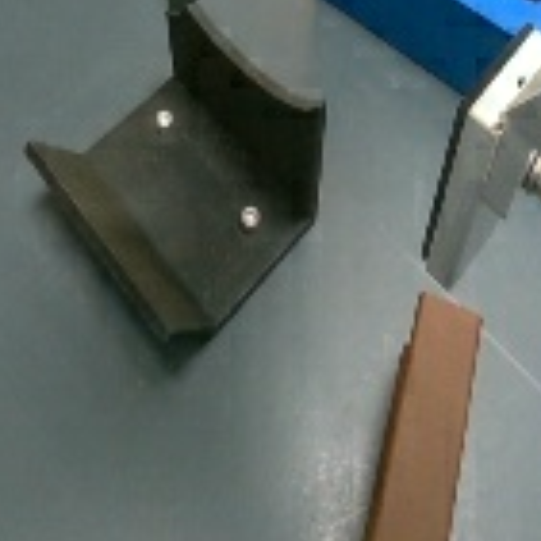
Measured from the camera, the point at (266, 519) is 27.8 centimeters away.
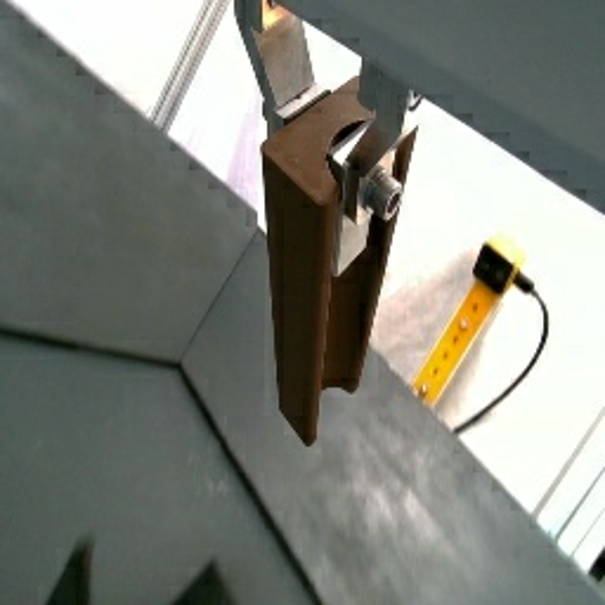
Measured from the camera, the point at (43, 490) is 22.4 centimeters away.
